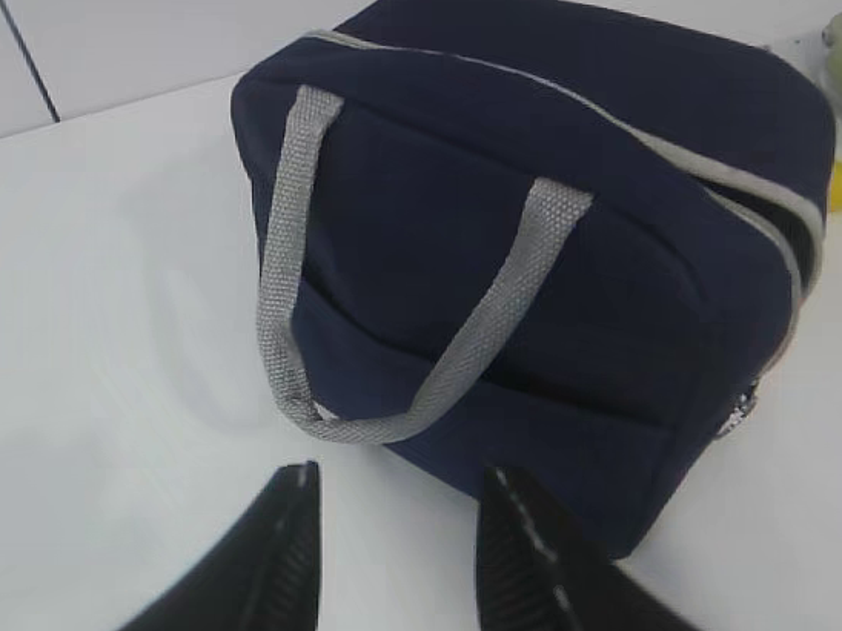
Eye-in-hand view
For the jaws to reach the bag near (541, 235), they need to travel 4.2 cm to the right, 2.0 cm up and 11.5 cm forward.
